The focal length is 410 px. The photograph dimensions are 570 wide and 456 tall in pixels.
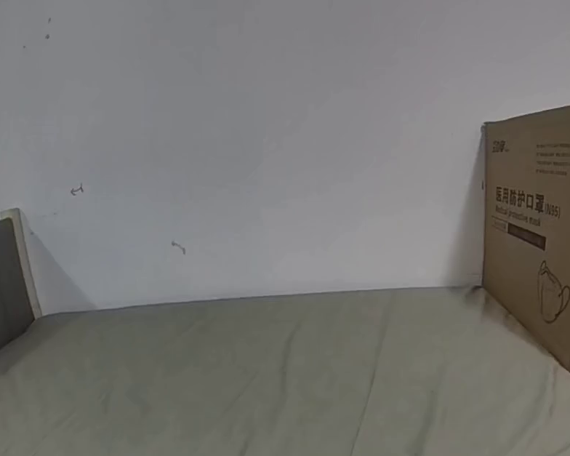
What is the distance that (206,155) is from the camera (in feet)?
3.96

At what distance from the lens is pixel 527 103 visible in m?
1.07

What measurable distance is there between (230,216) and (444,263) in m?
0.65

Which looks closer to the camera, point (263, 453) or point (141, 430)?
point (263, 453)

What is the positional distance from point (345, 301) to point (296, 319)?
178 millimetres

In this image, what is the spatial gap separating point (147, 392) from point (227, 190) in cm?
66.0

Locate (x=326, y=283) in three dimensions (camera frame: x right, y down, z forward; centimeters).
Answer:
(12.1, 16.3, 121.9)

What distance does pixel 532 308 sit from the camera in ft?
2.59

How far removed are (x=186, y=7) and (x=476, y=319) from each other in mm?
1191

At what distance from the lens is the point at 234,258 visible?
48.86 inches

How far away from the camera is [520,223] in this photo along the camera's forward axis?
880mm

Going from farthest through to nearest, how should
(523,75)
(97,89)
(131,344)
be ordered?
(97,89) → (523,75) → (131,344)

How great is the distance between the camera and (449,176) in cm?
114.1

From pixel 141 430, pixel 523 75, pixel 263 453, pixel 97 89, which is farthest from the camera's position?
pixel 97 89

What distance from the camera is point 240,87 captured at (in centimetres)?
117.0

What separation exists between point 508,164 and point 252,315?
2.515 ft

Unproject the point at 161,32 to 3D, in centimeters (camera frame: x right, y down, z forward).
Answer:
(-38.3, -60.2, 116.9)

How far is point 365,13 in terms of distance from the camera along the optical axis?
1099mm

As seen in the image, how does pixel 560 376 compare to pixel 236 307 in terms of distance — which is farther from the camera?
pixel 236 307

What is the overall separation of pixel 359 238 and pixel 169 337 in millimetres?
594

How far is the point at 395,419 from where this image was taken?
1.764 ft

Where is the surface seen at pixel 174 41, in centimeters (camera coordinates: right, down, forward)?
(-34.1, -56.5, 116.9)

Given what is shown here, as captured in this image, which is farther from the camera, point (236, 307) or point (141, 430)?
point (236, 307)
